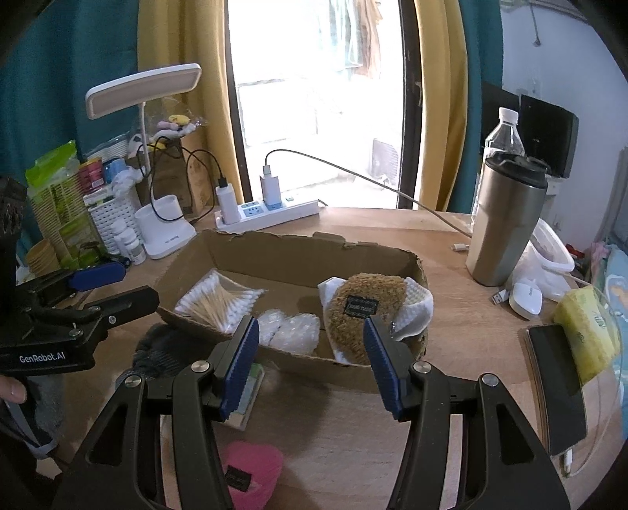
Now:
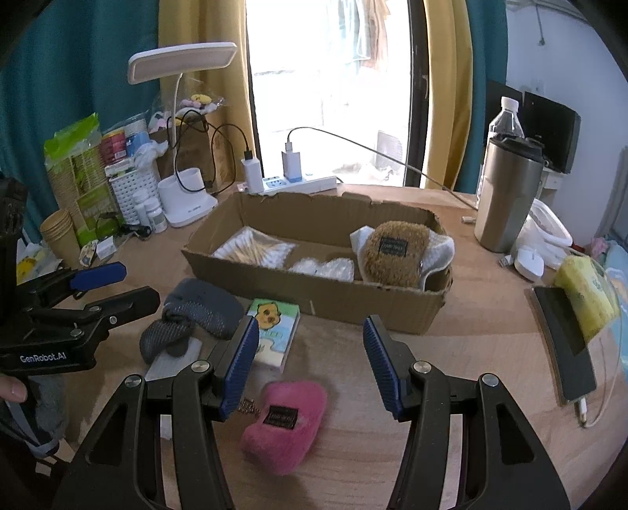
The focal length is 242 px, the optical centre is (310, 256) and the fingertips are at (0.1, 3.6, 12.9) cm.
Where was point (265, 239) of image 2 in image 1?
[231, 285]
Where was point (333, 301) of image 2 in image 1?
[294, 365]
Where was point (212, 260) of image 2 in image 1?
[173, 316]
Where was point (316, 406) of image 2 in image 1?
[270, 470]
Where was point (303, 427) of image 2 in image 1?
[256, 490]
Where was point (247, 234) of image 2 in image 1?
[213, 279]
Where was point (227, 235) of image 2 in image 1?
[195, 277]
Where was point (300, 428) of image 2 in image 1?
[253, 491]
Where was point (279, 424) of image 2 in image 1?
[234, 485]
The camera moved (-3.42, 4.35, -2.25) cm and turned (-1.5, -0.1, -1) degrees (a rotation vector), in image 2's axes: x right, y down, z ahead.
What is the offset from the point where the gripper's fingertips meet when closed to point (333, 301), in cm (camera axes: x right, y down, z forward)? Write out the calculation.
Match in image 1: (294, 365)
Lens distortion: too large to triangulate
Depth by eye ~ 20.4 cm
Right of the camera = (x - centre x) * depth / focal length = (333 - 310) * 20.4 / 242 = 1.9 cm
Down from the camera = (y - centre y) * depth / focal length = (301 - 256) * 20.4 / 242 = 3.8 cm
From the fingertips = (right, down, depth) - fingertips = (1.9, 3.8, 20.4) - (0.1, 3.6, 12.9) = (1.8, 0.2, 7.5) cm
Would closing now pinch that exact spot? no
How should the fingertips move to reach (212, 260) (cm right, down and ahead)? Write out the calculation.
Match in image 1: (173, 316)
Lens distortion: too large to triangulate
Depth by eye ~ 21.5 cm
Right of the camera ~ -9.2 cm
Down from the camera ~ 0.3 cm
From the fingertips = (right, down, depth) - fingertips = (-9.2, 0.3, 21.5) - (0.1, 3.6, 12.9) = (-9.3, -3.3, 8.6) cm
Would closing now pinch that exact spot? no
